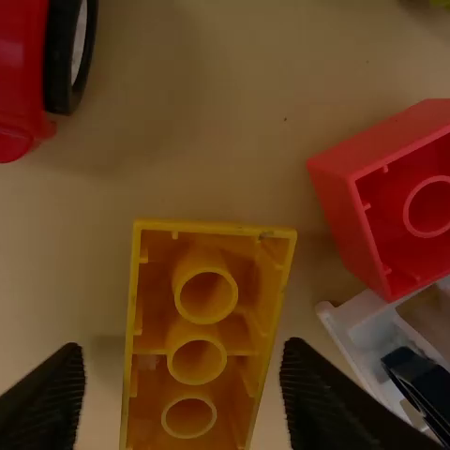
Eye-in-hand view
> how far is the red block at (394, 185) off the gripper line vertically in the hand cam
Give it in cm. Just the number. Use signs: + is up.
4.8
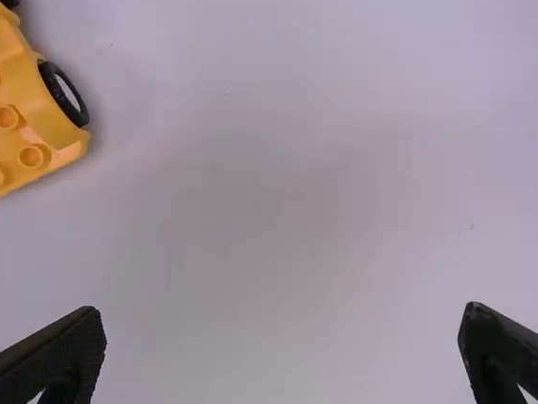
> how far is the yellow Lego taxi assembly off the gripper line vertically in the hand cam
Give it in cm. Just the number. Count up as positive.
4.0
